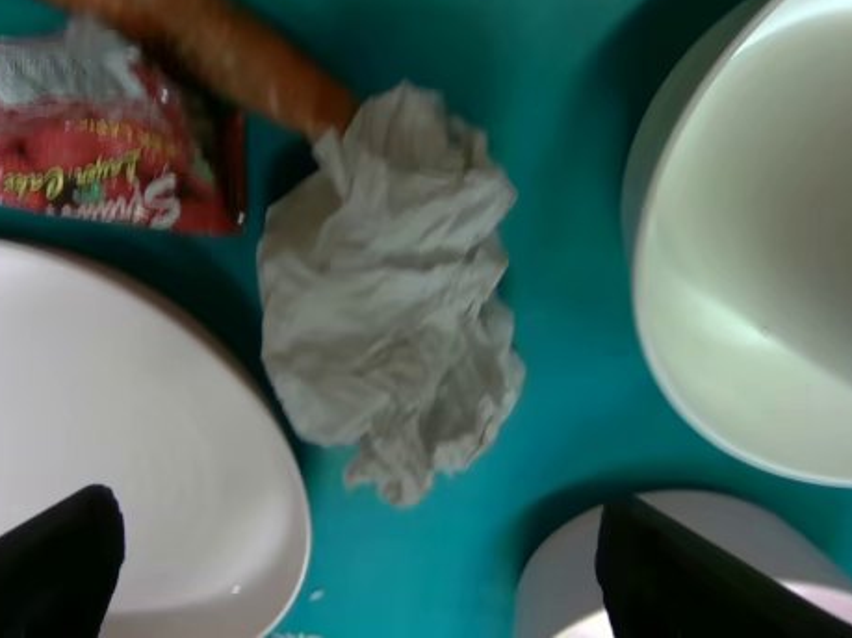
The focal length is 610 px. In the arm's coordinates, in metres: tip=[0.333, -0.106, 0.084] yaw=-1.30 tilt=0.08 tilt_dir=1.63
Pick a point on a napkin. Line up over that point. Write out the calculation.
Napkin: at (394, 368)
Where the gripper would land: (376, 342)
Gap right in the picture ~ 0.004 m
Gap up in the picture ~ -0.006 m
Picture right, in the arm's axes = (cos(yaw), sin(yaw)) = (cos(-1.30), sin(-1.30)) = (0.267, -0.964)
Picture up, in the arm's axes = (-sin(yaw), cos(yaw)) = (0.964, 0.267)
Move = gap right * picture right + gap up * picture up = 0.004 * (0.267, -0.964) + (-0.006) * (0.964, 0.267) = (-0.005, -0.005) m
Target = tip + move = (0.333, -0.106) + (-0.005, -0.005) = (0.328, -0.111) m
Distance to move = sqrt((-0.005)**2 + (-0.005)**2) = 0.007 m
Lined up before moving (within 0.02 m)? 0.007 < 0.02, so yes
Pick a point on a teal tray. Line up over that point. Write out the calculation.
Teal tray: at (548, 47)
Where the gripper would land: (376, 342)
Gap right in the picture ~ 0.038 m
Gap up in the picture ~ 0.066 m
Picture right, in the arm's axes = (cos(yaw), sin(yaw)) = (cos(-1.30), sin(-1.30)) = (0.267, -0.964)
Picture up, in the arm's axes = (-sin(yaw), cos(yaw)) = (0.964, 0.267)
Move = gap right * picture right + gap up * picture up = 0.038 * (0.267, -0.964) + 0.066 * (0.964, 0.267) = (0.074, -0.019) m
Target = tip + move = (0.333, -0.106) + (0.074, -0.019) = (0.407, -0.125) m
Distance to move = sqrt(0.074**2 + (-0.019)**2) = 0.076 m
Lined up before moving (within 0.02 m)? 0.076 >= 0.02, so no
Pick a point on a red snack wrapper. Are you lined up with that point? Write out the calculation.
Red snack wrapper: at (28, 125)
Where the gripper would land: (376, 342)
Gap right in the picture ~ -0.081 m
Gap up in the picture ~ 0.049 m
Picture right, in the arm's axes = (cos(yaw), sin(yaw)) = (cos(-1.30), sin(-1.30)) = (0.267, -0.964)
Picture up, in the arm's axes = (-sin(yaw), cos(yaw)) = (0.964, 0.267)
Move = gap right * picture right + gap up * picture up = -0.081 * (0.267, -0.964) + 0.049 * (0.964, 0.267) = (0.026, 0.091) m
Target = tip + move = (0.333, -0.106) + (0.026, 0.091) = (0.359, -0.015) m
Distance to move = sqrt(0.026**2 + 0.091**2) = 0.095 m
Lined up (within 0.02 m)? 0.095 >= 0.02, so no
